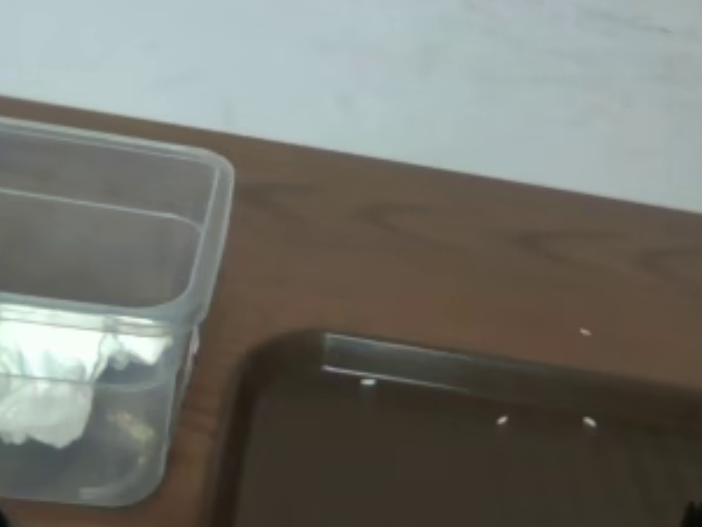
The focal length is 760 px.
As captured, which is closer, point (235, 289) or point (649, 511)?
point (649, 511)

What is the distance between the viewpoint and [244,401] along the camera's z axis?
1.136 feet

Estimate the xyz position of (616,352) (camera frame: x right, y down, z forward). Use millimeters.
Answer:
(153, 51, 443)

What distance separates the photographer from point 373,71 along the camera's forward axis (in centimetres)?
58.2

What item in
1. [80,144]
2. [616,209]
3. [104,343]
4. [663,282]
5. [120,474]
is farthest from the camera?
[616,209]

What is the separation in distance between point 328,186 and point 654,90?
265 mm

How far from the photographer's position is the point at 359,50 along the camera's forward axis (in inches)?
22.56

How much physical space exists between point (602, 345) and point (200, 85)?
1.145 ft

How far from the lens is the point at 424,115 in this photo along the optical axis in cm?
60.1

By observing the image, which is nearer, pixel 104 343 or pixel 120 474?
pixel 104 343

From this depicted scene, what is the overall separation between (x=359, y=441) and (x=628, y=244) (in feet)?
1.046

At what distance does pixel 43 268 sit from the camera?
1.190ft

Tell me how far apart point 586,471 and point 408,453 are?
0.277 ft

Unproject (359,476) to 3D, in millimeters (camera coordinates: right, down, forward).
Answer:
(3, 91, 323)

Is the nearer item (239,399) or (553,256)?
(239,399)

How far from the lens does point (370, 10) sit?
0.559 metres

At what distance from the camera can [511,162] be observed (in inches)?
24.55

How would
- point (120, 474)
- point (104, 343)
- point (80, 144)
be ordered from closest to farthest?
1. point (104, 343)
2. point (120, 474)
3. point (80, 144)

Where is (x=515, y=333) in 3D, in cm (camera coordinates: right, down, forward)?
(9.4, 4.0, 44.0)

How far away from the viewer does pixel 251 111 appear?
0.595 metres

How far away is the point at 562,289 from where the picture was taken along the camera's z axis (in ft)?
1.628

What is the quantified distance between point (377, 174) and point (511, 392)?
0.822ft

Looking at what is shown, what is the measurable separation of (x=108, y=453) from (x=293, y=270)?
0.656 feet
